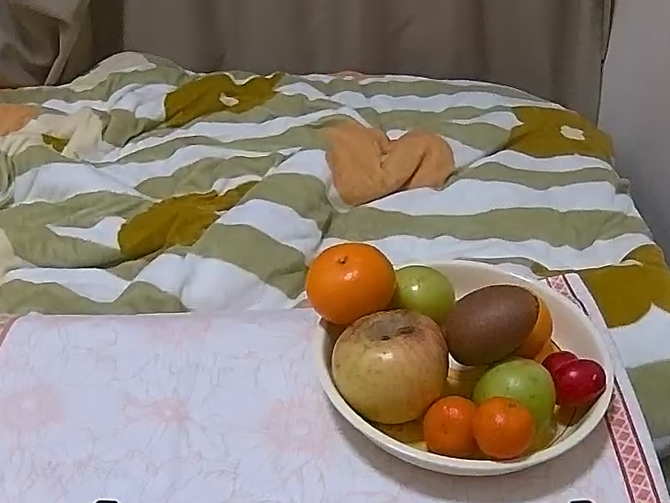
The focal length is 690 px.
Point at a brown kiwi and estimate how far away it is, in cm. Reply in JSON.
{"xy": [490, 322], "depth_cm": 40.9}
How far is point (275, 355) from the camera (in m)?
0.49
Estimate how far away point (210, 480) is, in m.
0.41
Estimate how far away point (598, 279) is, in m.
0.71
